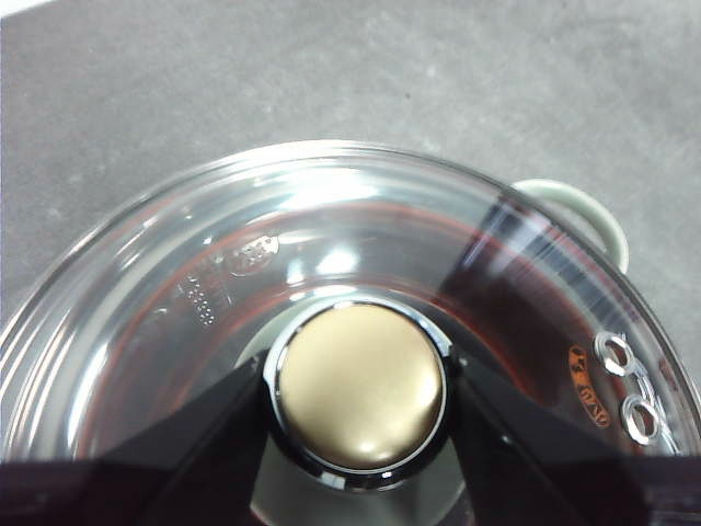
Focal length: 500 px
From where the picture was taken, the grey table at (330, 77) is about 447 mm away.
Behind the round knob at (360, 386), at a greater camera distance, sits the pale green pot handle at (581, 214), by 143 mm.
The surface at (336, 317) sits 117 mm from the camera.
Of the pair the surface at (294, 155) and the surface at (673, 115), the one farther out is the surface at (673, 115).
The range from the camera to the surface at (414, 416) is 106 mm.
